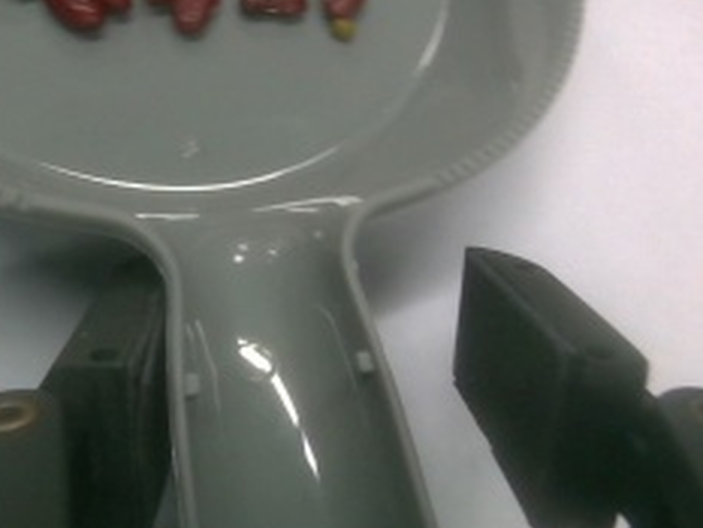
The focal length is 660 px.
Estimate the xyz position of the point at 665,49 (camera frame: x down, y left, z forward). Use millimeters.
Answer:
(-60, -86, 194)

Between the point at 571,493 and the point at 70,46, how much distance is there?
0.120 m

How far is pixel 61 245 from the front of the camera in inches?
4.24

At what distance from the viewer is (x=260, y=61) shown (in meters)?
0.149

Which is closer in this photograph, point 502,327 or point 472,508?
point 502,327

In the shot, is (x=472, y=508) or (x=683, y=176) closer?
(x=472, y=508)

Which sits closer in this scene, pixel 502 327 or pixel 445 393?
pixel 502 327

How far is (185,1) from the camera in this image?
146mm

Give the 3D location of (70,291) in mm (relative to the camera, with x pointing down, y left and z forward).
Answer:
(5, 47, 104)

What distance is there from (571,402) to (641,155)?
11.6cm

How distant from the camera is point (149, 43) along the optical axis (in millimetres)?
138

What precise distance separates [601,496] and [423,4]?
0.446 feet

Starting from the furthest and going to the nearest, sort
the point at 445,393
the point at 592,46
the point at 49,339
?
the point at 592,46 > the point at 445,393 > the point at 49,339

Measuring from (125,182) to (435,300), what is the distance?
0.217 feet

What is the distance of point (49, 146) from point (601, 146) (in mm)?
130

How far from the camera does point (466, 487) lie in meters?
0.130

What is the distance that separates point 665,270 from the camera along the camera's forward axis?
0.524 ft

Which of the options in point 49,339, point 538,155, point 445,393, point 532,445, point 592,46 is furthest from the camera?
point 592,46

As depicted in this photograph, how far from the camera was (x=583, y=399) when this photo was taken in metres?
0.075

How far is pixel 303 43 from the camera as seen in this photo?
15.9 centimetres

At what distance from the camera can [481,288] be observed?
93 mm

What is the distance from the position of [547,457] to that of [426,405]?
5.3 centimetres

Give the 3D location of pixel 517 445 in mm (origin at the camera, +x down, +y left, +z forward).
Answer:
(23, -20, 85)
